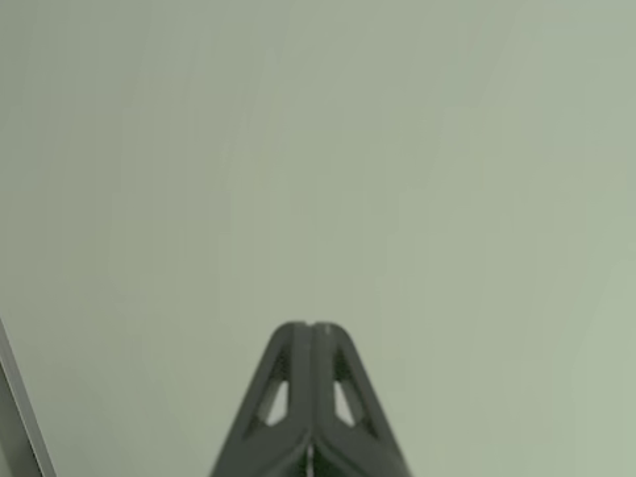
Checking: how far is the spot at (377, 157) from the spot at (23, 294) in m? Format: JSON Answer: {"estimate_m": 0.396}
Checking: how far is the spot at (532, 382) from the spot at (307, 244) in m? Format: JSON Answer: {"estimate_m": 0.293}
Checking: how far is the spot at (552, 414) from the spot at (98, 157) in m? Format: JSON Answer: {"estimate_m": 0.551}
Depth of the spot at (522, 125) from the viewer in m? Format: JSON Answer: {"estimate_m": 0.569}
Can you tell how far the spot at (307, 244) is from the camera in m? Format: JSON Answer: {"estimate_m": 0.633}
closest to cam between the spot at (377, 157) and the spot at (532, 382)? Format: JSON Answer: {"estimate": "spot at (377, 157)"}
